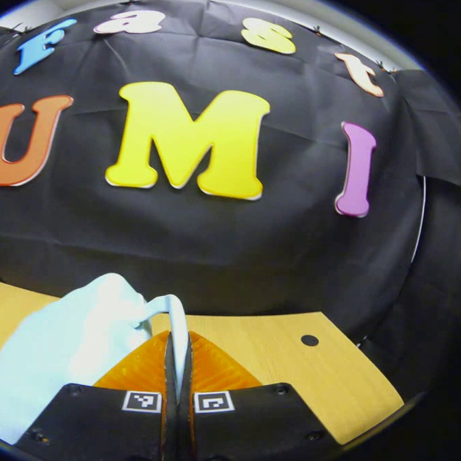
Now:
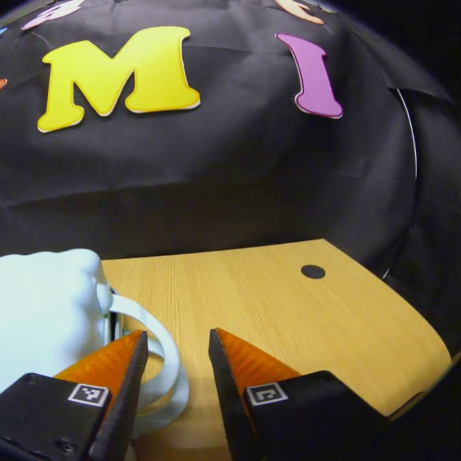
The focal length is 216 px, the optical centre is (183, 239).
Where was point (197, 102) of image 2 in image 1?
[259, 194]
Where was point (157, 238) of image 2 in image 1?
[192, 301]
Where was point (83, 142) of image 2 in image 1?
[149, 208]
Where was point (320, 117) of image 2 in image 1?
[349, 216]
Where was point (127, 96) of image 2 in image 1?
[201, 173]
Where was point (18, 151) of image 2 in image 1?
[77, 192]
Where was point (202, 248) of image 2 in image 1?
[225, 313]
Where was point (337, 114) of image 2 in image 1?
[363, 213]
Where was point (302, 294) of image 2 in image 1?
[299, 359]
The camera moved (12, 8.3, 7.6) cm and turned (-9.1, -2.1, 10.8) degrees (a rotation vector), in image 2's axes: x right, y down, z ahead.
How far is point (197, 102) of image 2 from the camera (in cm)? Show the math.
Same point in image 1: (259, 194)
Lens distortion: too large to triangulate
Depth ≈ 32.0 cm
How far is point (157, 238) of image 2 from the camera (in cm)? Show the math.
Same point in image 1: (192, 301)
Lens distortion: too large to triangulate
Depth ≈ 45.3 cm
